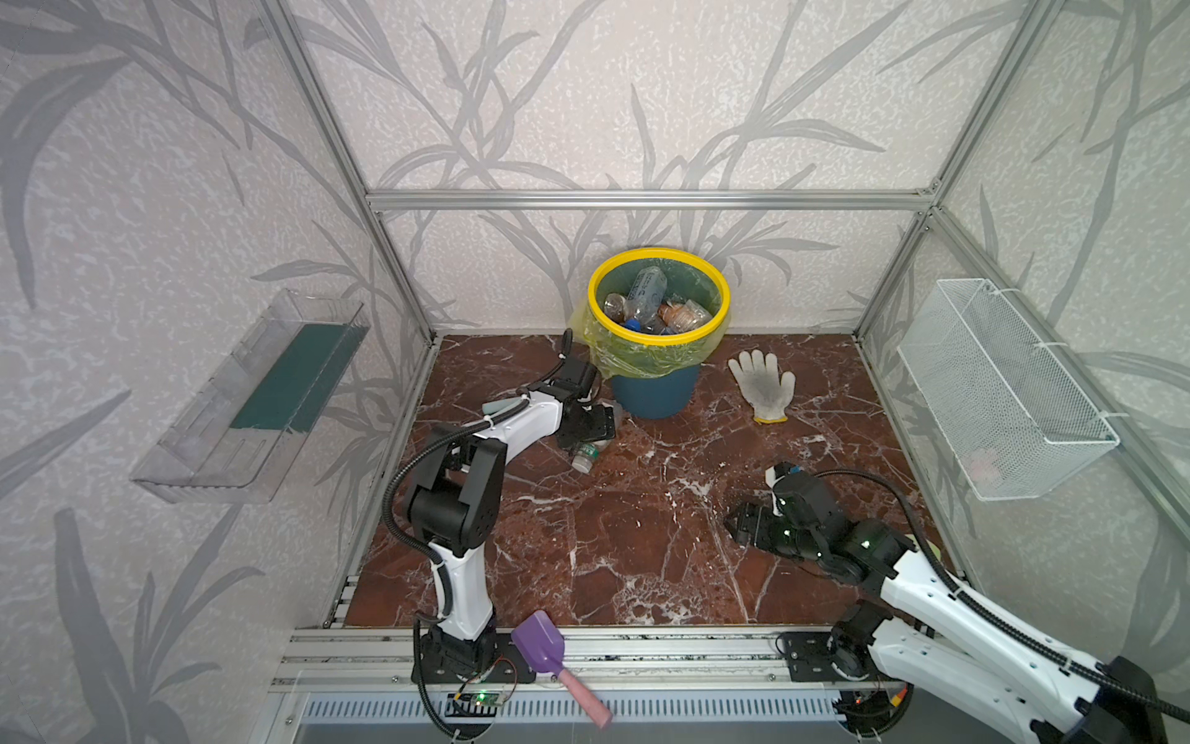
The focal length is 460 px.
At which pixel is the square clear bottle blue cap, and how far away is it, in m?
(649, 286), 0.937 m
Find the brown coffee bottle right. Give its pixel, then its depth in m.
(683, 317), 0.869 m
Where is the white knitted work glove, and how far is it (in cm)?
(770, 390), 110.5 cm
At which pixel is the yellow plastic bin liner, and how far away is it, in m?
(613, 356), 0.880 m
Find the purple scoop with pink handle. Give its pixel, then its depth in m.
(535, 637), 0.762 m
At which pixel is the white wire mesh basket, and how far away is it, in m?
(1007, 438), 0.785 m
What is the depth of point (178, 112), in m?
0.585
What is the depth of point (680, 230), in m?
1.062
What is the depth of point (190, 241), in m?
0.599
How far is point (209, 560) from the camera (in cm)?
63.4
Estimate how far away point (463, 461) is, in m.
0.563
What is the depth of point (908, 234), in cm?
104.6
